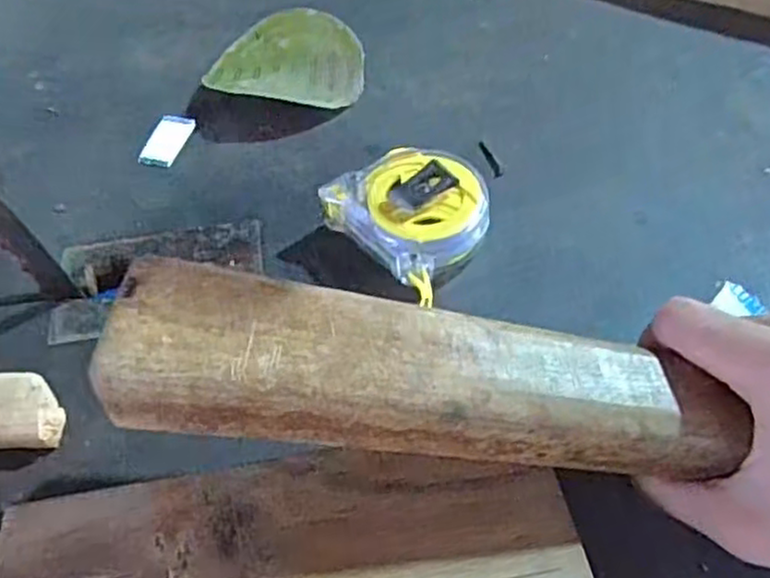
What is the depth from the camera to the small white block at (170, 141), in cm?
42.5
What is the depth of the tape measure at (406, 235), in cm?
35.3
